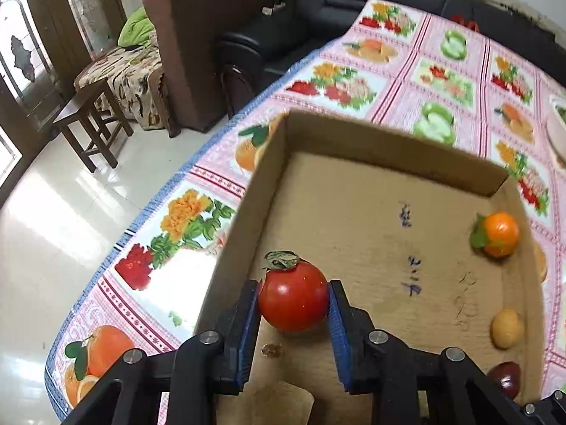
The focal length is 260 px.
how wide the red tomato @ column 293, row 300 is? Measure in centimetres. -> approximately 2.9 centimetres
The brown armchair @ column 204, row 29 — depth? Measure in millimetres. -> approximately 910 millimetres
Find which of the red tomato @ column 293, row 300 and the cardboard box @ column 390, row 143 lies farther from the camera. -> the cardboard box
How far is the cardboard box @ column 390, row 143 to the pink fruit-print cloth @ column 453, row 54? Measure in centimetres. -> approximately 31.3 centimetres
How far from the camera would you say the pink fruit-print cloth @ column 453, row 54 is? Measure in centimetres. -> approximately 30.3 centimetres
